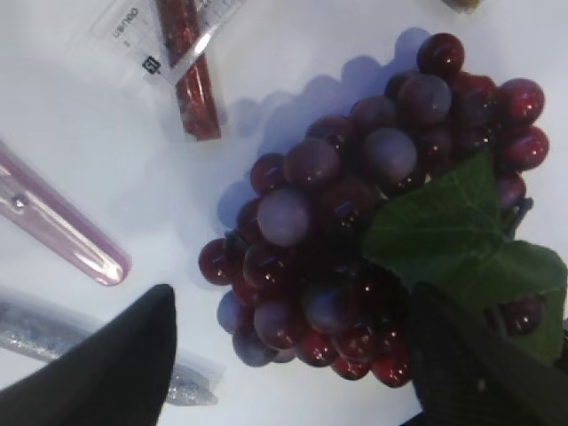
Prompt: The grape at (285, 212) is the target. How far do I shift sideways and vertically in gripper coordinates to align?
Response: 2 millimeters to the left; 22 millimeters up

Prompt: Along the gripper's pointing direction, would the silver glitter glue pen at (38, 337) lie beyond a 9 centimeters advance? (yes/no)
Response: no

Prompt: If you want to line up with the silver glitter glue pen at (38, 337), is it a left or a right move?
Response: left

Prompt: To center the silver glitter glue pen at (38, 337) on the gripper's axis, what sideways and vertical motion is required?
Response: 103 millimeters to the left; 44 millimeters down

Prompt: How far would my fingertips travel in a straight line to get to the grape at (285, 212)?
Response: approx. 30 millimeters

